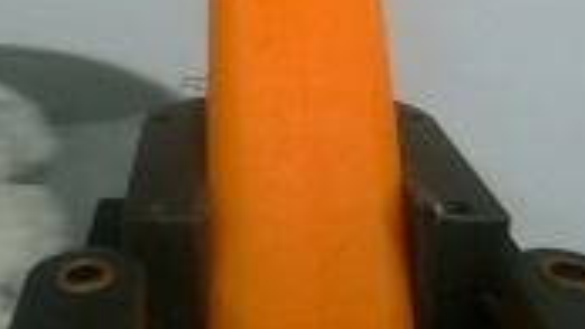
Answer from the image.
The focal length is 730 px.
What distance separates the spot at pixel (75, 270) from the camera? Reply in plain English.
Its depth is about 7.1 centimetres.
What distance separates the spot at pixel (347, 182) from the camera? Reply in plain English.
Its depth is about 8.4 centimetres.
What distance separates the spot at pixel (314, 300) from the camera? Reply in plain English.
Its depth is about 7.9 centimetres.
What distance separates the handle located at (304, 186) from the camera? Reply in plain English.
Its depth is about 8.4 centimetres.
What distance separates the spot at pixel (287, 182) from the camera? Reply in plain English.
Its depth is about 8.4 centimetres.
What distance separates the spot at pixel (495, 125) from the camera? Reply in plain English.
Its depth is about 27.1 centimetres.
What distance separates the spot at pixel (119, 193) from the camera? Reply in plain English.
It's roughly 24.6 centimetres from the lens.
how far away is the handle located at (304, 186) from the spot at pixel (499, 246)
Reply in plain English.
2.1 centimetres
